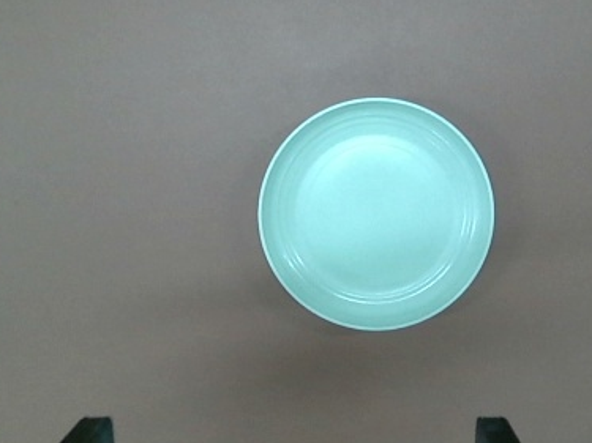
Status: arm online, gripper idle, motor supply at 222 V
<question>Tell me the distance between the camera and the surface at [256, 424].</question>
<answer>approx. 57.0 centimetres</answer>
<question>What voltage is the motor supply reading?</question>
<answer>222 V</answer>
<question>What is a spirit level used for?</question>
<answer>It shows whether a surface is perfectly horizontal or vertical.</answer>
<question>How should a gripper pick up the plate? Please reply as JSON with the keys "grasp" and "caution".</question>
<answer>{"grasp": "pinch the raised rim from one side", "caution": "grip gently and keep it level so it doesn't slip"}</answer>
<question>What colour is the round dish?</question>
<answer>Pale mint green</answer>
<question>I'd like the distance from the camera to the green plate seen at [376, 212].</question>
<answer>approx. 52.9 centimetres</answer>
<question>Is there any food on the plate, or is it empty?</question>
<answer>The plate is empty.</answer>
